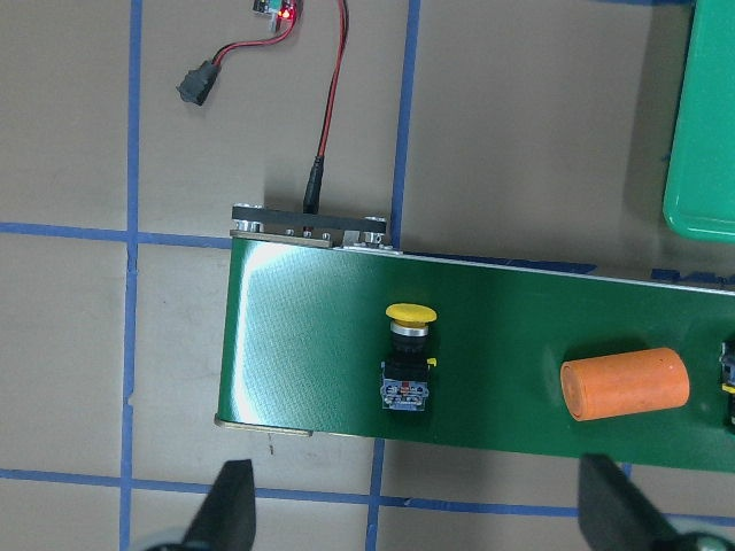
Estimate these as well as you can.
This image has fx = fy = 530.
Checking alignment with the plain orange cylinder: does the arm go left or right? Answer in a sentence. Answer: To reach the plain orange cylinder, the hand has to go right.
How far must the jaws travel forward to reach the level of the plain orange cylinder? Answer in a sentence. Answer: Counting only the direction the gripper points, the plain orange cylinder is ahead of the jaw tips by 239 millimeters.
